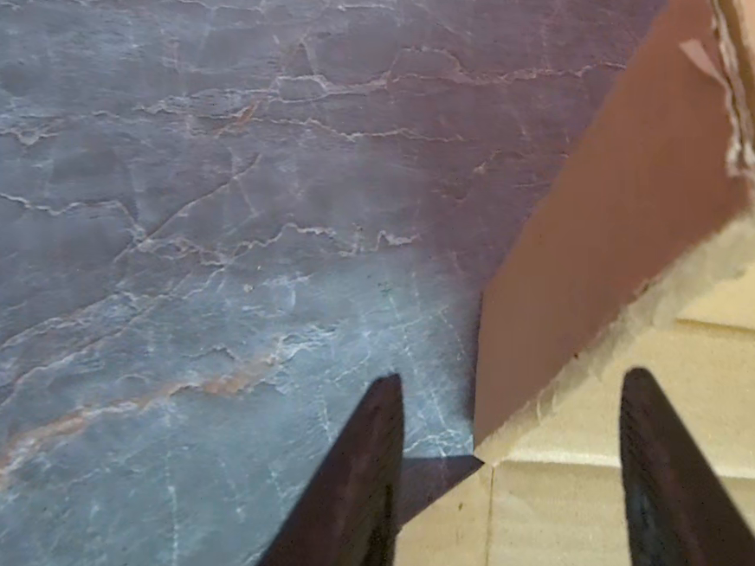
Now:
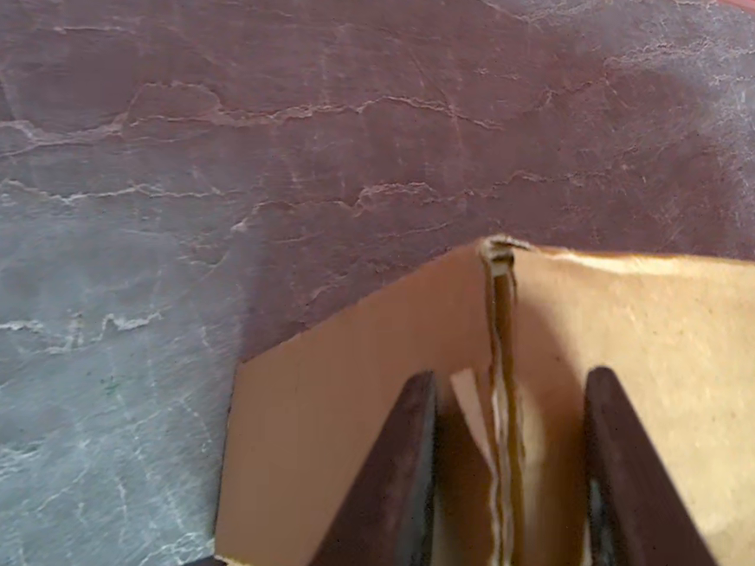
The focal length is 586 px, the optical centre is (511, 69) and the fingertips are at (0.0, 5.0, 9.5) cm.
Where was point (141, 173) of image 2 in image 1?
[402, 120]
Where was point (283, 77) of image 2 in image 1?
[509, 44]
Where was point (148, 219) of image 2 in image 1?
[408, 157]
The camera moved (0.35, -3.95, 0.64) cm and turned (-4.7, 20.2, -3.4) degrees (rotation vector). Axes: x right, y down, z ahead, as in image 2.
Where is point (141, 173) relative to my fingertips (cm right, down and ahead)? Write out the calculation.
In image 1: (402, 120)
Lens distortion: small
Without the rotation = (402, 120) rotated by (4.7, -20.2, 3.4) degrees = (162, 61)
Shift in y = 61 - 173 = -112 px
Pixels from centre = 61 - 69 = -8 px
Depth = (focal length * move down - pixels from centre * move ahead) / shift = (586 * (-3.95) - (-8) * 0.64) / (-112) = (-2314.7 - (-5.12)) / (-112) = -2309.58 / (-112) = 20.6 cm
Right of the camera ≈ -13.1 cm
Down from the camera ≈ 3.4 cm
Offset = (right, down, depth) - fingertips = (-13.1, 3.4, 20.6) - (0.0, 5.0, 9.5) = (-13.1, -1.6, 11.1) cm
Would closing now pinch that exact spot? no
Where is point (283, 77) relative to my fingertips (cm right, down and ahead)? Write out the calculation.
In image 1: (509, 44)
Lens distortion: small
Without the rotation = (509, 44) rotated by (4.7, -20.2, 3.4) degrees = (295, -15)
Shift in y = -15 - 77 = -92 px
Pixels from centre = -15 - 69 = -84 px
Depth = (focal length * move down - pixels from centre * move ahead) / shift = (586 * (-3.95) - (-84) * 0.64) / (-92) = (-2314.7 - (-53.76)) / (-92) = -2260.94 / (-92) = 24.6 cm
Right of the camera = (x - centre x) * depth / focal length = (283 - 511) * 24.6 / 586 = -9.6 cm
Down from the camera = (y - centre y) * depth / focal length = (77 - 69) * 24.6 / 586 = 0.3 cm
Offset = (right, down, depth) - fingertips = (-9.6, 0.3, 24.6) - (0.0, 5.0, 9.5) = (-9.6, -4.7, 15.1) cm
Would closing now pinch that exact spot? no
